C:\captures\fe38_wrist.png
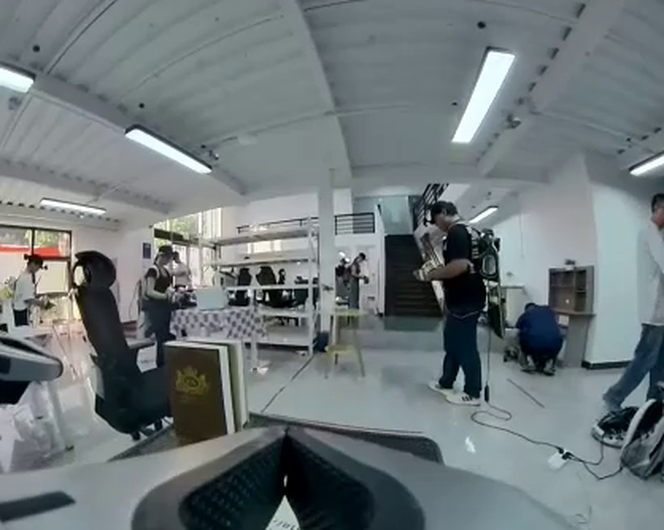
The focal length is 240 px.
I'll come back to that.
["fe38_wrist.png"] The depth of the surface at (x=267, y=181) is four hundred ten centimetres.
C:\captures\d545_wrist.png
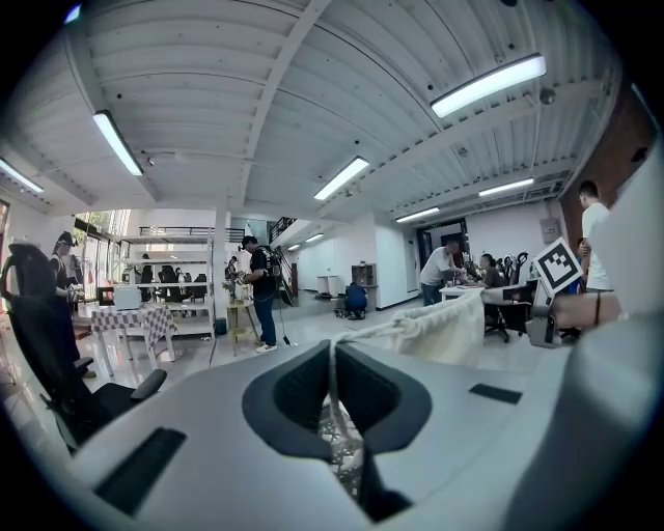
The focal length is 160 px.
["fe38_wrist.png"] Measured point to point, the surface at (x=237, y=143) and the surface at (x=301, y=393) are three hundred ten centimetres apart.
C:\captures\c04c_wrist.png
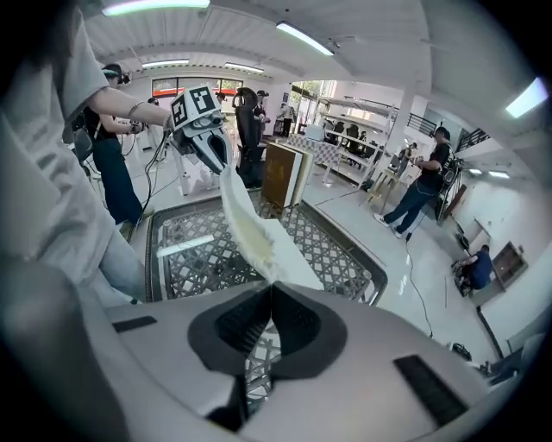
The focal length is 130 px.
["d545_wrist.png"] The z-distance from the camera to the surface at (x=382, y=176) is two hundred forty-four centimetres.
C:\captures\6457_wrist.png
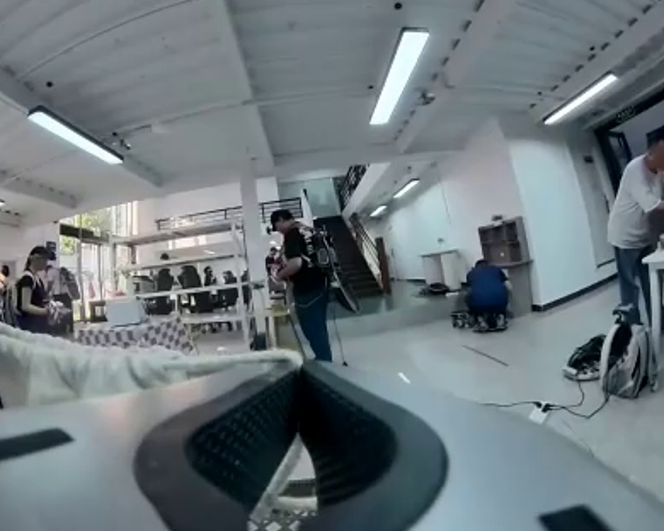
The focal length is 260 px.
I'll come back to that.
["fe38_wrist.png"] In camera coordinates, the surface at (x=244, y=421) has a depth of forty-seven centimetres.
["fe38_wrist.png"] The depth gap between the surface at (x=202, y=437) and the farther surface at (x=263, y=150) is two hundred seventy-six centimetres.
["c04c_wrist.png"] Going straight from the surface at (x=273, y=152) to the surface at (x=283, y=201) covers nineteen centimetres.
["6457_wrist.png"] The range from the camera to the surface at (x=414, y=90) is two hundred fifty centimetres.
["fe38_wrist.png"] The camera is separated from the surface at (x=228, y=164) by three hundred thirty-seven centimetres.
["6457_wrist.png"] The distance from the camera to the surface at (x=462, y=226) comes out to four hundred forty-one centimetres.
